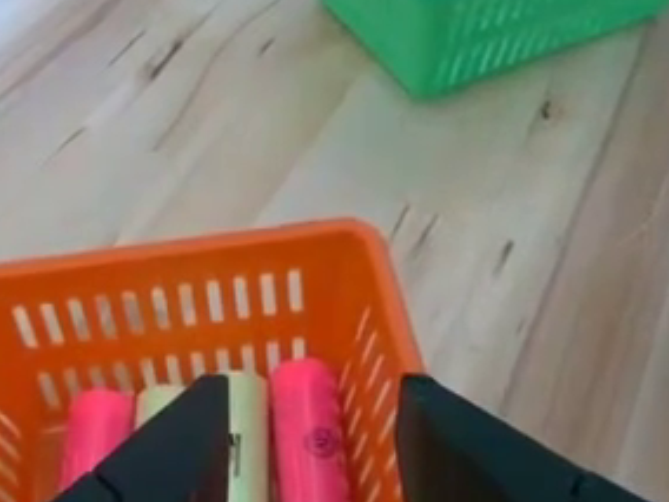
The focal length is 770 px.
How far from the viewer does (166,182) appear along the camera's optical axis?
278 millimetres

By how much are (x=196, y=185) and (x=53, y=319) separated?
0.101m

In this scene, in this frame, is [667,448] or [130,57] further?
[130,57]

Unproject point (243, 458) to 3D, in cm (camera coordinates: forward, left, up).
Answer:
(18.6, 2.3, -5.1)

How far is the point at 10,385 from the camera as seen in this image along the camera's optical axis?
19.4 cm

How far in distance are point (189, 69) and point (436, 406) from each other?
0.256m

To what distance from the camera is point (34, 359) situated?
194mm

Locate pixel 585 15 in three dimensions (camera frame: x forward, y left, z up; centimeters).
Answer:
(31.3, -9.6, 9.2)

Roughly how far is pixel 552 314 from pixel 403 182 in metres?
0.071

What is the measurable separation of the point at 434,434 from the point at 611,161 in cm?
22.3

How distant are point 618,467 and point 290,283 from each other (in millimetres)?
102

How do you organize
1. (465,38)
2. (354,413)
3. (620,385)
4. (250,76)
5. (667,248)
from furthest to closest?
(250,76) → (465,38) → (667,248) → (620,385) → (354,413)

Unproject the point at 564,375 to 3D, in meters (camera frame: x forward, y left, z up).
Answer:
(0.231, -0.066, -0.037)

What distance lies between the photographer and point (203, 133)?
295mm

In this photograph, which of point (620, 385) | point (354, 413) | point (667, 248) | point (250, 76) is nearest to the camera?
point (354, 413)

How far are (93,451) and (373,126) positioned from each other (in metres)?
0.168

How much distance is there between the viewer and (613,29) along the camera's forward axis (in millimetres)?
333

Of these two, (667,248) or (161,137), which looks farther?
(161,137)

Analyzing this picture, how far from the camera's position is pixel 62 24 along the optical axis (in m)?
0.341

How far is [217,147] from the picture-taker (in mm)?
290

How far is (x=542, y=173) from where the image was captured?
0.933 feet

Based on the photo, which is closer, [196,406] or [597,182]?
[196,406]

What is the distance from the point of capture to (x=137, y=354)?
0.200 meters
